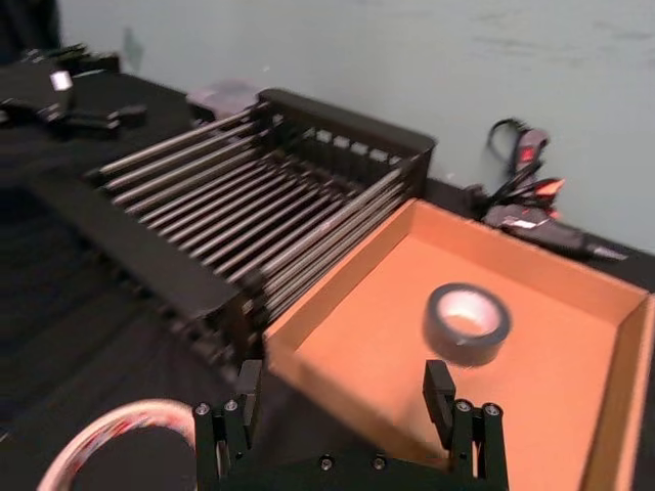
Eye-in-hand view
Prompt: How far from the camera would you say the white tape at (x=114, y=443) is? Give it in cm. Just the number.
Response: 23.9

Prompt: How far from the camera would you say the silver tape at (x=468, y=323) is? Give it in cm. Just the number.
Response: 31.1

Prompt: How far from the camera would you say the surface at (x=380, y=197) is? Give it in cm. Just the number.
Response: 33.7

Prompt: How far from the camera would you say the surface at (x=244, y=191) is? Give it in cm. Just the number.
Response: 43.6

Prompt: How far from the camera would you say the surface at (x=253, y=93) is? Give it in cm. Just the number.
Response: 56.6

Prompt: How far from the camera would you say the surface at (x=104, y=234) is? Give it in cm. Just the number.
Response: 25.3

